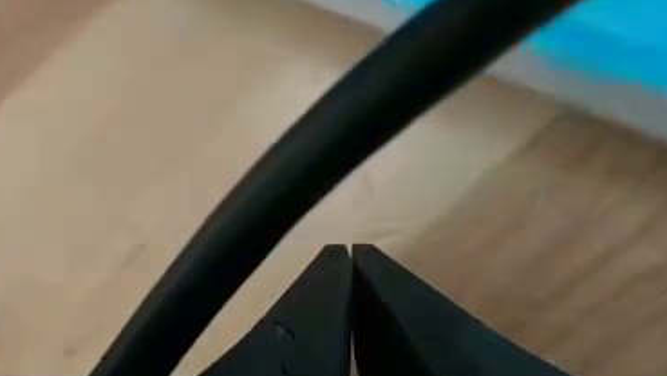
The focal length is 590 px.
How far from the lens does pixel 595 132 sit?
0.385 feet

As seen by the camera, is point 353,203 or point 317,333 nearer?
point 317,333

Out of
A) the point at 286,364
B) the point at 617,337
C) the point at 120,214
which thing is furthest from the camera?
the point at 120,214

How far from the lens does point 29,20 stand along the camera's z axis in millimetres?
147

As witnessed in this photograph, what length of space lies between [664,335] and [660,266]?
0.012 metres

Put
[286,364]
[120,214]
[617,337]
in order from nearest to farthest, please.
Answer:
[286,364], [617,337], [120,214]

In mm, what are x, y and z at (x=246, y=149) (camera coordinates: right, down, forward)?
(-20, -9, 131)

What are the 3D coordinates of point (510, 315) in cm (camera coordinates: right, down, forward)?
(3.4, 2.5, 11.6)

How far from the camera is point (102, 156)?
13.8 centimetres

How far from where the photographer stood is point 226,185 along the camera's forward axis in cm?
13.0

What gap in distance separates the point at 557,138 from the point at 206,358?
0.285 ft

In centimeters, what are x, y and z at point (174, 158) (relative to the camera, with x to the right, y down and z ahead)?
(-3.7, -0.7, 13.4)

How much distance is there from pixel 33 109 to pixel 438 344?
0.122 m

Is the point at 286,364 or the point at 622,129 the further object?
the point at 622,129

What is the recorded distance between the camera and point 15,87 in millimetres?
145

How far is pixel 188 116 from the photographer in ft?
0.442

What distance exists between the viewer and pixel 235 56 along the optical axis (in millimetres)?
134

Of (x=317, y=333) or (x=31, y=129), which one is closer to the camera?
(x=317, y=333)

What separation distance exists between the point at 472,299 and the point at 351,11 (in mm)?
67

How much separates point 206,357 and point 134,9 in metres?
0.085

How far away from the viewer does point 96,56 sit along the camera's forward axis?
0.142m

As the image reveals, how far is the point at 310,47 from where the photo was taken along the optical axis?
13.1 centimetres

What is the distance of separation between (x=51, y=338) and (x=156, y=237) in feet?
0.115
